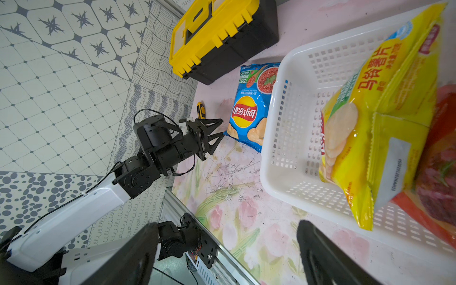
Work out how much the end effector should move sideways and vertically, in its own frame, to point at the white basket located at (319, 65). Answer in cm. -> Right 18.0 cm and up 6.8 cm
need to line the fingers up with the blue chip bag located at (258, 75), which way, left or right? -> Right
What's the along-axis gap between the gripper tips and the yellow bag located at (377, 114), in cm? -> 7.2 cm
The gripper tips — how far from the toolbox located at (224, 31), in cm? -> 44.1 cm
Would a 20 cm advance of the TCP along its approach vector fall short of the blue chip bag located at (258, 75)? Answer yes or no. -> Yes
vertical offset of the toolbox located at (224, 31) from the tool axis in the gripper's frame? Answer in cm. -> Up 13.7 cm
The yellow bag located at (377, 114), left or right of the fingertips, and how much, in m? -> Right 0.131 m
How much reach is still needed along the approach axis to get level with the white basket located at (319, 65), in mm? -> 278 mm
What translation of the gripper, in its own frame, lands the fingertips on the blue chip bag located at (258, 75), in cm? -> Right 8.0 cm, up 4.2 cm and forward 36.5 cm
